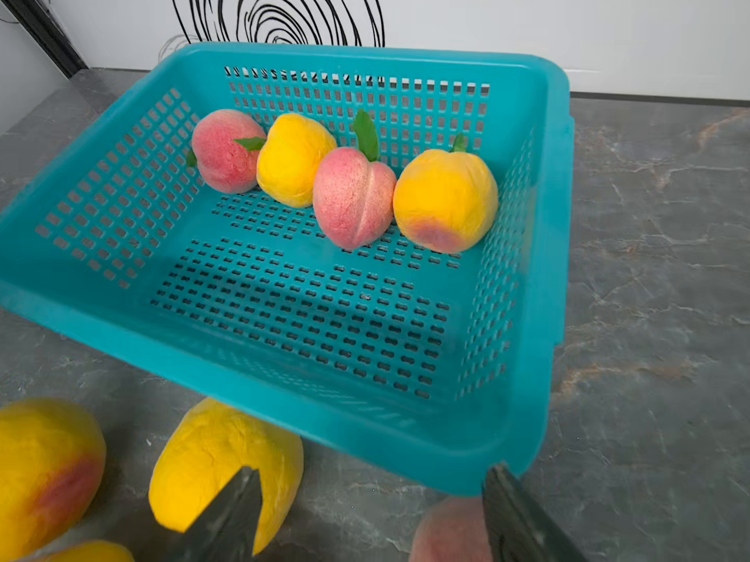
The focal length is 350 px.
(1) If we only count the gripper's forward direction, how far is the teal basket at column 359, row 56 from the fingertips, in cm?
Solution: 25.8 cm forward.
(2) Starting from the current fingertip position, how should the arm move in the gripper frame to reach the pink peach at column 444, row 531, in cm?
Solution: 2.7 cm right, 8.4 cm down and 2.4 cm forward to reach the pink peach at column 444, row 531.
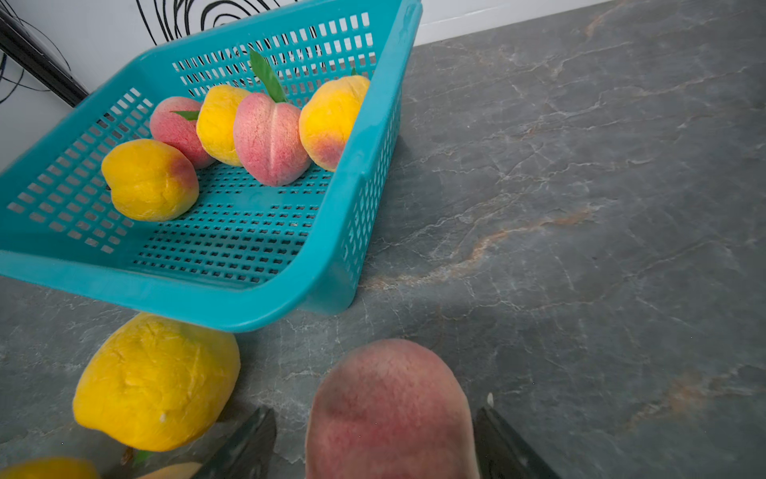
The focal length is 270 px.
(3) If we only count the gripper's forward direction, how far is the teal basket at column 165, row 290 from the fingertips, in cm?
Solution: 2.1 cm forward.
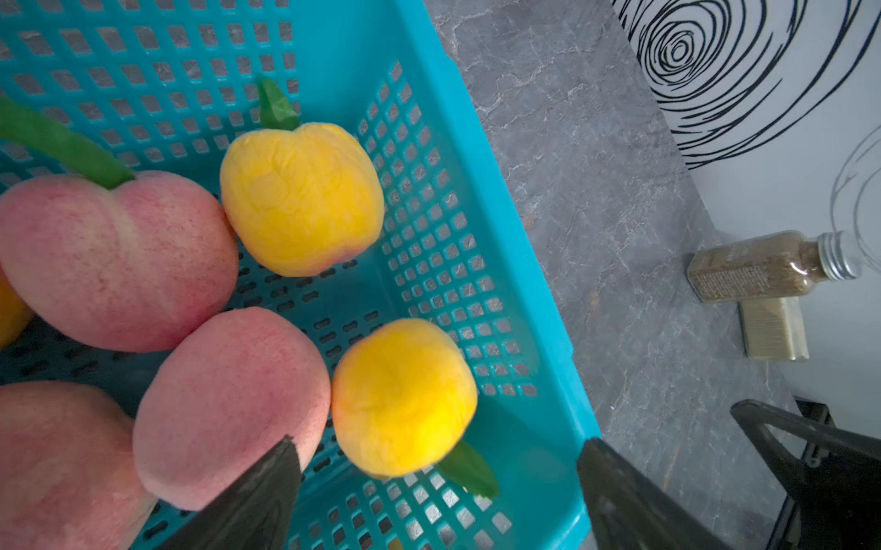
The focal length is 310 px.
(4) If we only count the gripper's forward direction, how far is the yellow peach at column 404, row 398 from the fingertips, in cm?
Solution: 3.6 cm forward.
